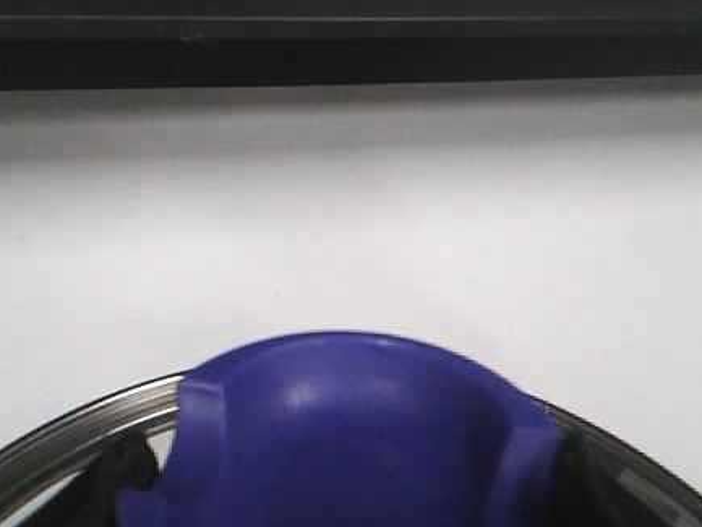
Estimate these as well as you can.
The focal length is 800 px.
Prompt: Distance between point <179, 514> and point <328, 364> please
Use centimeters. Leave out the unit.
Response: 3.5

Prompt: Give the depth of point <445, 281> relative to the camera. Use centimeters. Leave out the unit.
Response: 38.8

Prompt: Could you estimate how far point <179, 514> is from the camera, in centimeters? Leave out the unit.
Response: 10.5

